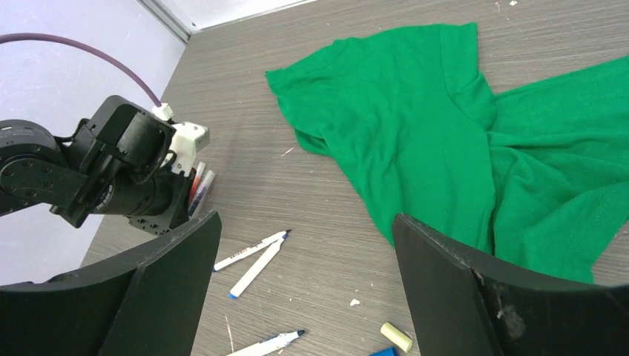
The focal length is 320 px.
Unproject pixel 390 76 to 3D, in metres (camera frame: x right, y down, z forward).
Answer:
(0.106, -0.139, 0.424)

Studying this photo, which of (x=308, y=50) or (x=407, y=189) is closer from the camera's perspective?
(x=407, y=189)

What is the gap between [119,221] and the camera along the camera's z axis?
63.6cm

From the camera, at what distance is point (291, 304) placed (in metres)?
0.386

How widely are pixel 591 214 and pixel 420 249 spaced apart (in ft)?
0.701

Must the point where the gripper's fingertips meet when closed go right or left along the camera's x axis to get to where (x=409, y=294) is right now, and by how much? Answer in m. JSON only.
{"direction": "right", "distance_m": 0.042}

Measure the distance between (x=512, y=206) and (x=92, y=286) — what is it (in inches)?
12.27

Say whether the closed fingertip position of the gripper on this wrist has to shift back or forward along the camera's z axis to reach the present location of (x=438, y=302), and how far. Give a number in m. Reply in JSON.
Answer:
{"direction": "back", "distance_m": 0.051}

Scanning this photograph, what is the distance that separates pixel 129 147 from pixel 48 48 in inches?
19.80

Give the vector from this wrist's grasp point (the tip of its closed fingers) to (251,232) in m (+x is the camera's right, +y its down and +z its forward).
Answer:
(-0.081, 0.054, 0.311)

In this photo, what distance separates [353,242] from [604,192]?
0.230 metres

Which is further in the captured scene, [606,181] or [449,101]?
[449,101]

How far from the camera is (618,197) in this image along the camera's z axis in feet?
0.770

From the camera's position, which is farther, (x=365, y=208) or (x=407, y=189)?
(x=365, y=208)

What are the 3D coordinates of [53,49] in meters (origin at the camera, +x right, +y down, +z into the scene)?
(-0.507, -0.261, 0.625)

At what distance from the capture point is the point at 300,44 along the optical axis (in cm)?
57.8

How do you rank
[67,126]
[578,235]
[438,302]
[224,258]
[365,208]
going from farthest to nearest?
1. [67,126]
2. [224,258]
3. [365,208]
4. [578,235]
5. [438,302]

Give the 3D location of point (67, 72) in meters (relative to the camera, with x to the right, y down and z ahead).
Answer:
(-0.495, -0.224, 0.648)

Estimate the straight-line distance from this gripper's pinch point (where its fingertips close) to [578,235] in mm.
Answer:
222

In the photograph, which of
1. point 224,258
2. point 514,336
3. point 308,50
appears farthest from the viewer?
point 308,50

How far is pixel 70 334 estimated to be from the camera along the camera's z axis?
0.059 metres

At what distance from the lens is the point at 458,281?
85 millimetres

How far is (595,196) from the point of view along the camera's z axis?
24.3 centimetres

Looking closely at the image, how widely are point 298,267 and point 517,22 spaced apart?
405mm

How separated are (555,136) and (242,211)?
39.4cm

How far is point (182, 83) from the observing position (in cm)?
73.8

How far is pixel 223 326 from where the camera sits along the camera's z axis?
42.0 centimetres
